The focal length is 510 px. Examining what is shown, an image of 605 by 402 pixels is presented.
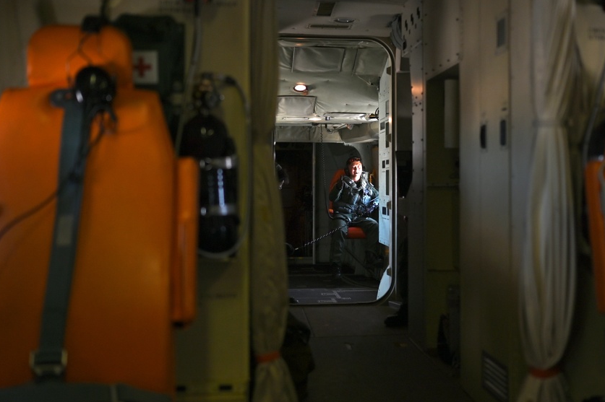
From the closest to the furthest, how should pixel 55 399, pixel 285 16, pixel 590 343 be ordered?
pixel 55 399, pixel 590 343, pixel 285 16

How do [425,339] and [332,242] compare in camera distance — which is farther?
[332,242]

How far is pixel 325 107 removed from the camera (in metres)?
8.51

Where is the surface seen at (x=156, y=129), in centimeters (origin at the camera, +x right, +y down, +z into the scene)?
(-52, -25, 182)

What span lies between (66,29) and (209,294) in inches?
50.9

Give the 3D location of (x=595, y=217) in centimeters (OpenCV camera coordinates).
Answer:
(125, 7, 221)

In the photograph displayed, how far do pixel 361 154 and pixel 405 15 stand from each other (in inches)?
218

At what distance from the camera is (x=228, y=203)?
6.88 ft

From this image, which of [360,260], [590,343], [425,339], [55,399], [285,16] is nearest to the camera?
[55,399]

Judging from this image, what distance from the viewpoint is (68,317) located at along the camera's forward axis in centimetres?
170

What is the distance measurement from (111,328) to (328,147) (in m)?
9.18

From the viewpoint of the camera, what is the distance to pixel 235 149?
2.20m

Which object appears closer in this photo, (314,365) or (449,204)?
(314,365)

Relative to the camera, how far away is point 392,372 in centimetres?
386

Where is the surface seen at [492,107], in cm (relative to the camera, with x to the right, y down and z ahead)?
(114, -56, 310)

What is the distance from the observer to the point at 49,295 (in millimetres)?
1686

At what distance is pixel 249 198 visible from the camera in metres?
2.51

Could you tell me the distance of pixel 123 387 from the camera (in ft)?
5.38

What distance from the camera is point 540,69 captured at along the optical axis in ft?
7.99

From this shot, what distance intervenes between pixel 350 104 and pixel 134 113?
670 centimetres

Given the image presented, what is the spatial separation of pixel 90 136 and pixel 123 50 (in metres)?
0.38

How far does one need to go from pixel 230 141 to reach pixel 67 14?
102 cm

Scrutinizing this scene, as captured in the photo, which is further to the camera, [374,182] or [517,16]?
[374,182]
